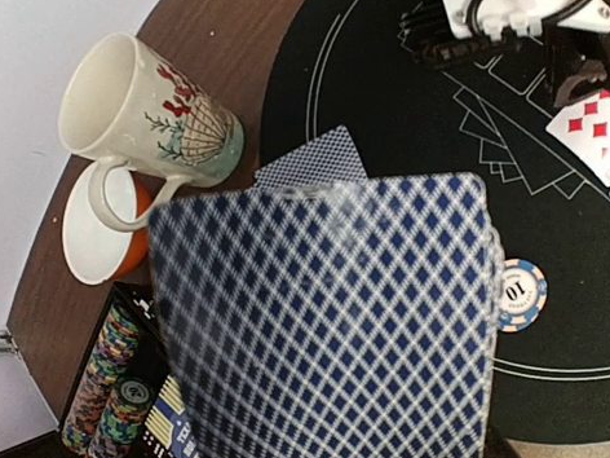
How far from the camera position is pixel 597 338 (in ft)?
0.736

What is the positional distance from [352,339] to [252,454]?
1.07 inches

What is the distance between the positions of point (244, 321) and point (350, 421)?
24 mm

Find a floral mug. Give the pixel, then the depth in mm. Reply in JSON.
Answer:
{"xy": [145, 120], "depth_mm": 270}

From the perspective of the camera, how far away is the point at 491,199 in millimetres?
270

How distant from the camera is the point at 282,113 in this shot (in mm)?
359

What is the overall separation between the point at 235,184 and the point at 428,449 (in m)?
0.326

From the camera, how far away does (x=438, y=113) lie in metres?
0.296

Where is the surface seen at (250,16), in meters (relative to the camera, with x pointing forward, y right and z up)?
(0.404, -0.060, 0.214)

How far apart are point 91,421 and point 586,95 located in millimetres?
497

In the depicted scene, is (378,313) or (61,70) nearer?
(378,313)

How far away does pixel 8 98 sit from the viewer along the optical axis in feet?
1.389

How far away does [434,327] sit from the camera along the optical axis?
6.5 centimetres

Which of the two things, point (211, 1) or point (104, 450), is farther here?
point (211, 1)

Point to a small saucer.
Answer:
(93, 229)

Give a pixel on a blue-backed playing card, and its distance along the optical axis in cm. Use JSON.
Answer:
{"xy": [334, 340], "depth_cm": 6.6}

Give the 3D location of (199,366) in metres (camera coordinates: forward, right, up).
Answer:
(0.067, -0.017, -0.022)

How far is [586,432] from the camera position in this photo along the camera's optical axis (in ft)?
0.710

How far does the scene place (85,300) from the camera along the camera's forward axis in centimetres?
45.1
